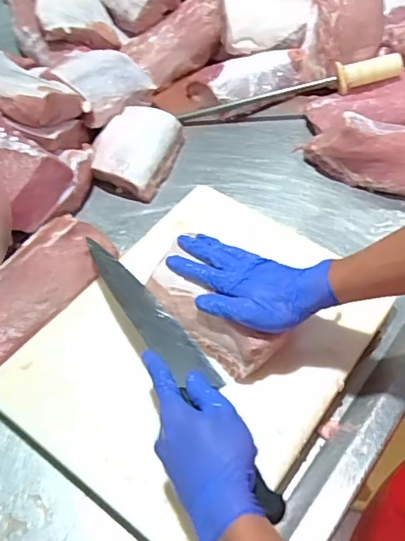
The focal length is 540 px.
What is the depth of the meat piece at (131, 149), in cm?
79.8
